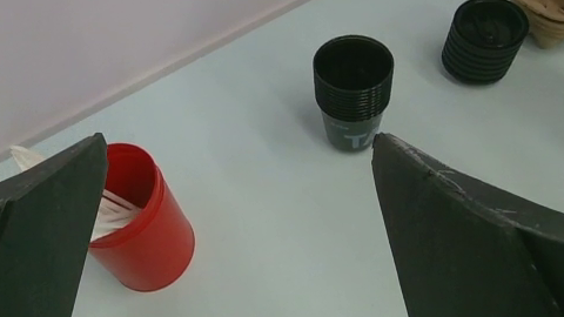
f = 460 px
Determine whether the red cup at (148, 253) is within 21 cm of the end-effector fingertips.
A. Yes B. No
B
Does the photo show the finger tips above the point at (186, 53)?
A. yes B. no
B
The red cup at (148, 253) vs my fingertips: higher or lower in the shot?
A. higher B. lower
B
